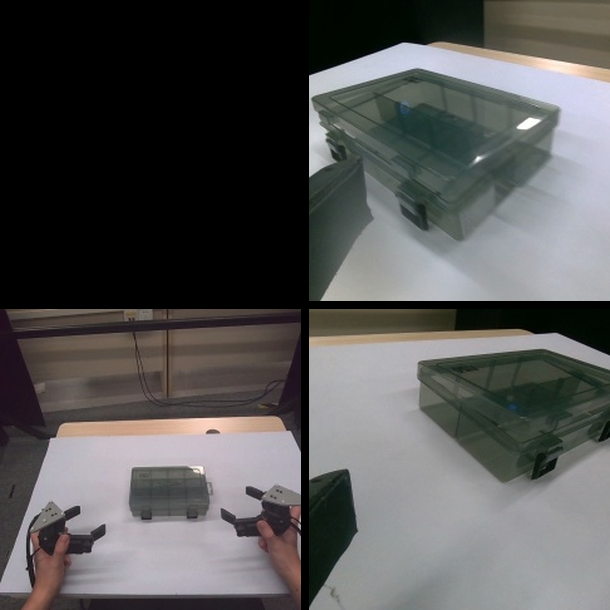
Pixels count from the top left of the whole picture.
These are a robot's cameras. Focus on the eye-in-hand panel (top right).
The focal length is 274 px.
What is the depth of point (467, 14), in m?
1.277
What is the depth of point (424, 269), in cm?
17.3
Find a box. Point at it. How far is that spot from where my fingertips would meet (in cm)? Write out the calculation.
Where the fingertips would meet: pixel (495, 166), depth ~ 11.2 cm
Box: pixel (441, 132), depth ~ 25.2 cm
Ahead = object depth - fingertip depth = 25.2 - 11.2 = 14.0 cm
Right of the fingertips ~ -3.9 cm
Down from the fingertips ~ -2.3 cm
Straight-line distance = sqrt(ahead**2 + right**2 + down**2) = sqrt(14.0**2 + (-3.9)**2 + (-2.3)**2) = 14.7 cm
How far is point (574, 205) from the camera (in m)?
0.205
